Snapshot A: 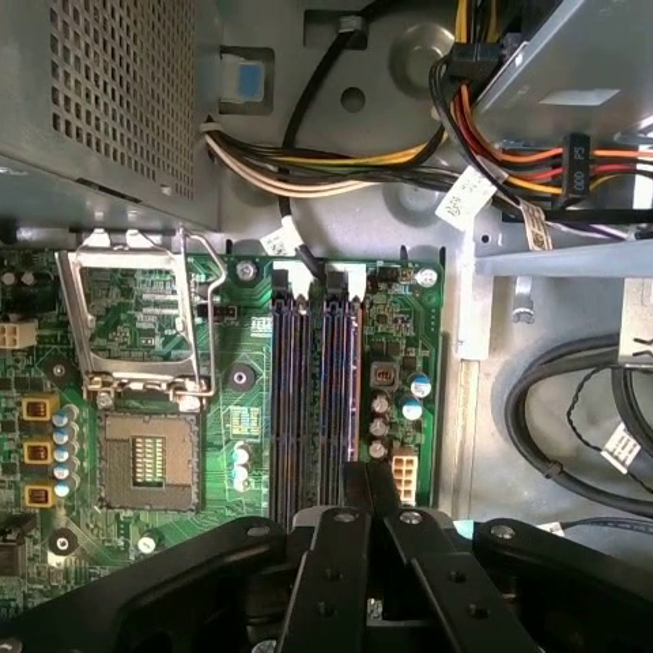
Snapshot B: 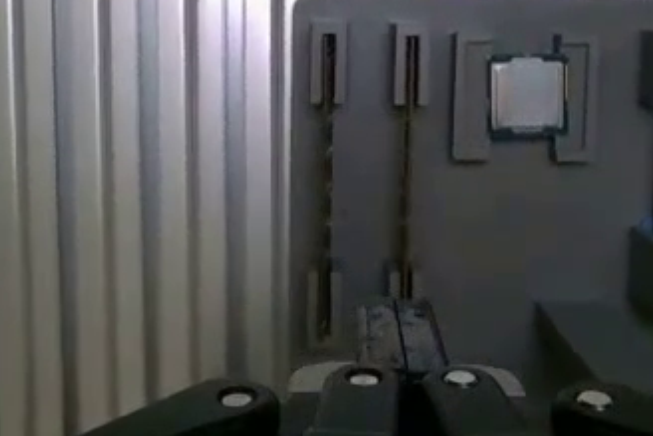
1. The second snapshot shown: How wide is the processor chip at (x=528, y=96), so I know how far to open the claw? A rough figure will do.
The estimated width of the processor chip at (x=528, y=96) is 34 millimetres.
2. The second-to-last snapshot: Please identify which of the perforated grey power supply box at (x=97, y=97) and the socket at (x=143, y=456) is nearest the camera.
Out of the perforated grey power supply box at (x=97, y=97) and the socket at (x=143, y=456), closest to the camera is the perforated grey power supply box.
